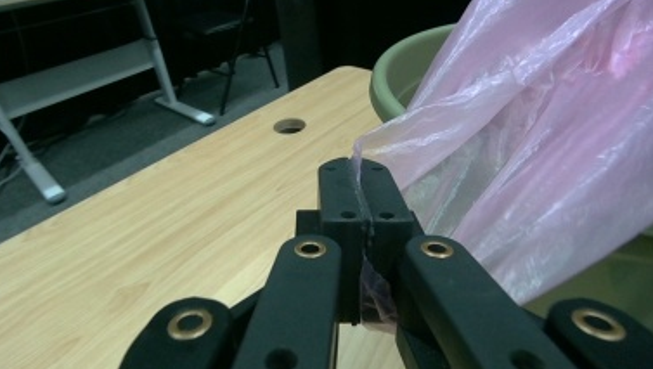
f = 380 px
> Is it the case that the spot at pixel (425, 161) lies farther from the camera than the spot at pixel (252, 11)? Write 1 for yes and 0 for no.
0
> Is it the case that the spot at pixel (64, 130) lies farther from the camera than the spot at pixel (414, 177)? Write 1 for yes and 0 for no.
1
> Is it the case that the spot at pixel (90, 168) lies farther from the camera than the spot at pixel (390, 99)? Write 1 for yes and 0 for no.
1
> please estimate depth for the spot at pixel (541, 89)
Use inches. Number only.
6
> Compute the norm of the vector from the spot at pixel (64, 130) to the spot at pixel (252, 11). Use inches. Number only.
46
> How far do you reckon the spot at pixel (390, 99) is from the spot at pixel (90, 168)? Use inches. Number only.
74
